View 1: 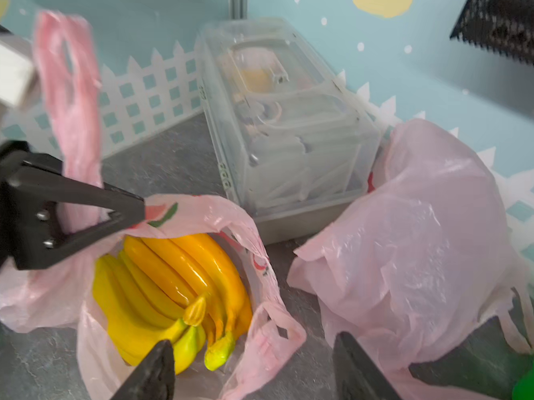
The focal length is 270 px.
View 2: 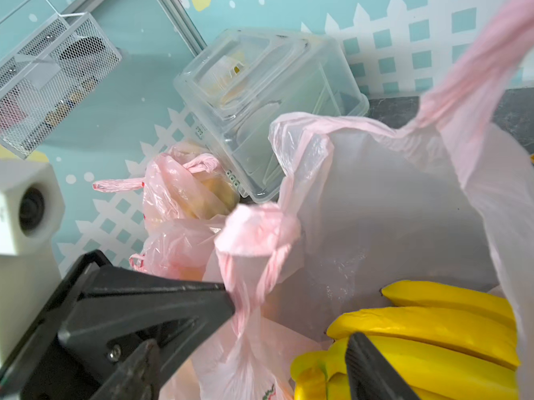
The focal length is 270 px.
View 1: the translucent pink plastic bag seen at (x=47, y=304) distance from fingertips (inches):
7.9
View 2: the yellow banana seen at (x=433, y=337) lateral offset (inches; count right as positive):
+5.4
